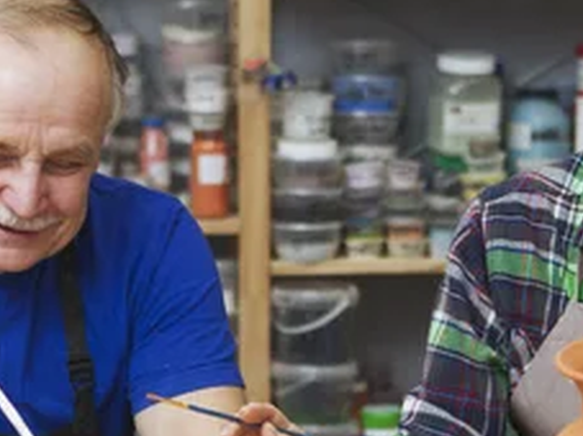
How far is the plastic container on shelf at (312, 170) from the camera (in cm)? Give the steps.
Opposite edges: (273, 167), (343, 167)
Physical span ≈ 13.3 cm
Span in the image = 343 - 273 = 70 px
Focal length ≈ 1990 px
Depth = focal length × physical span / span in the image = 1990 × 13.3 / 70 = 378.1 cm
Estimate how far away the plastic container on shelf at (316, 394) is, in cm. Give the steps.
Opposite edges: (272, 390), (359, 390)
Physical span ≈ 16.9 cm
Span in the image = 359 - 272 = 87 px
Depth = focal length × physical span / span in the image = 1990 × 16.9 / 87 = 386.6 cm
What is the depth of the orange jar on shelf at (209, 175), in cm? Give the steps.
Opposite edges: (209, 131), (209, 219)
Physical span ≈ 16.9 cm
Span in the image = 219 - 131 = 88 px
Depth = focal length × physical span / span in the image = 1990 × 16.9 / 88 = 382.2 cm
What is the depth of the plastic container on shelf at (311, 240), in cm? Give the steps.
Opposite edges: (273, 243), (341, 242)
Physical span ≈ 13.1 cm
Span in the image = √((341 - 273)² + (243 - 242)²) = 68 px
Depth = focal length × physical span / span in the image = 1990 × 13.1 / 68 = 383.4 cm
